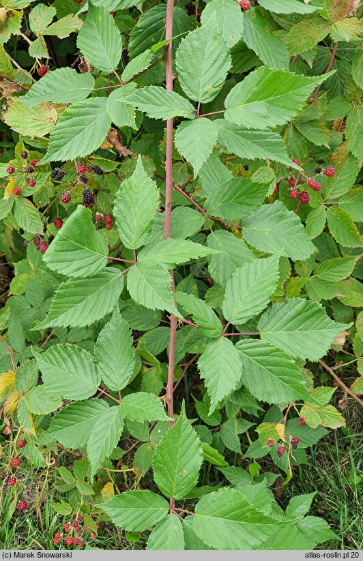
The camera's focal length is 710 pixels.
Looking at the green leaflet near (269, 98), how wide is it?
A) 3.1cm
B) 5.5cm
B
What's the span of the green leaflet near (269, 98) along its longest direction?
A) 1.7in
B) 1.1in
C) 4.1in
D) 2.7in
C
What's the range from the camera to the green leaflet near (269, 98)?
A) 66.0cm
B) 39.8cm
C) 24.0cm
A
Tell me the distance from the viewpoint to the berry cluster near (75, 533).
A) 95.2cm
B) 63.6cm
A
